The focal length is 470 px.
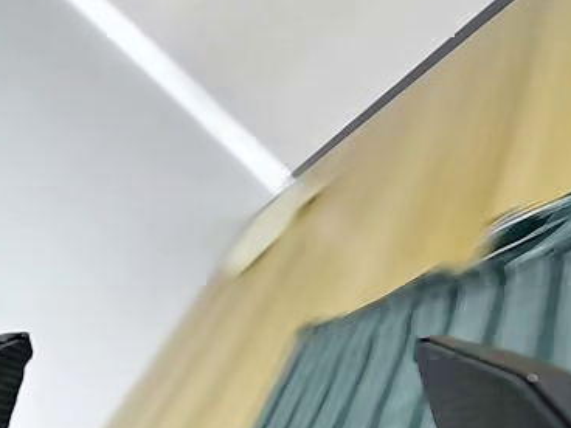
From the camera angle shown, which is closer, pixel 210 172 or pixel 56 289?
pixel 56 289

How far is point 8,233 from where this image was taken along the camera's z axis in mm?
688

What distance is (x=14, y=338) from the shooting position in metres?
0.085

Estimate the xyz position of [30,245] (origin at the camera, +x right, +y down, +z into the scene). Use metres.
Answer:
(-0.406, 0.047, 0.701)

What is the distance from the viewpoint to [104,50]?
3.150 feet

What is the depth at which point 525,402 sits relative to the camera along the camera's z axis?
0.220 feet

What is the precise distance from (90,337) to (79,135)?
370 mm

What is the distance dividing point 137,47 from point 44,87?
243 mm

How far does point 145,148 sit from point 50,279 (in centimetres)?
33.2

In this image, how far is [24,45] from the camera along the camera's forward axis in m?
0.849

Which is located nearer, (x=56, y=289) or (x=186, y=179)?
(x=56, y=289)

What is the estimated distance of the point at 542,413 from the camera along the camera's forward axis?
64mm

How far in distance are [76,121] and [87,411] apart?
1.692 ft

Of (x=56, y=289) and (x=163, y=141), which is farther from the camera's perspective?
(x=163, y=141)

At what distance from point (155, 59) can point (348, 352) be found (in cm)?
84.9

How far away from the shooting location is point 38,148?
0.778m

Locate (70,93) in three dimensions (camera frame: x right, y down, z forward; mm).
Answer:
(-397, -223, 864)

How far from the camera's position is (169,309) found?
0.807 meters

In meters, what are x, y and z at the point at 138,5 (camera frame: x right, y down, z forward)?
(-0.306, -0.426, 1.016)

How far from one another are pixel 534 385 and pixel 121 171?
867mm

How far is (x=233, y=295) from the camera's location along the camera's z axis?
0.764 metres
